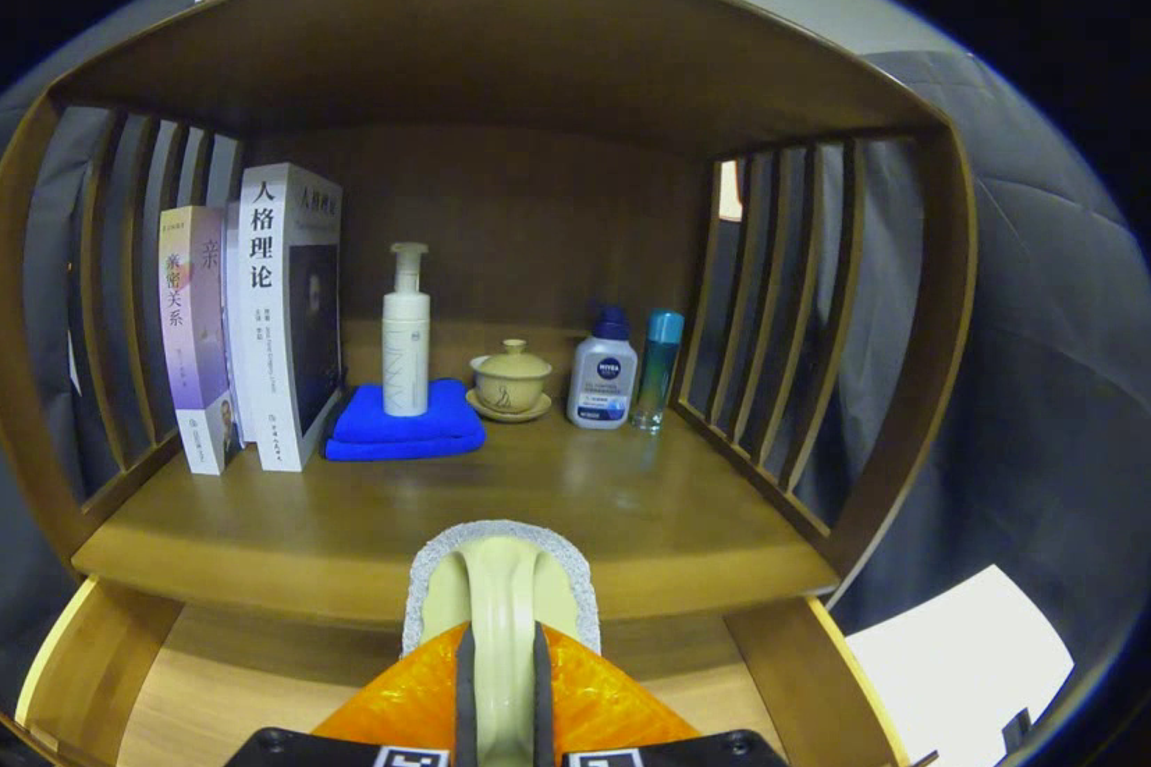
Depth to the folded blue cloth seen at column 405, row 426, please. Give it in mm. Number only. 366
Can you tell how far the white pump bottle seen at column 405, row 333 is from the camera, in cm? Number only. 37.3
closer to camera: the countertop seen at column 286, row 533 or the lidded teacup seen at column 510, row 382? countertop
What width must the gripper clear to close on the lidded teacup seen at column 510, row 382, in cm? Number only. 6.9
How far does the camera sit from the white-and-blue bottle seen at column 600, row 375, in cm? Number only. 42.0
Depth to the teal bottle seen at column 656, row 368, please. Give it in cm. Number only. 43.1
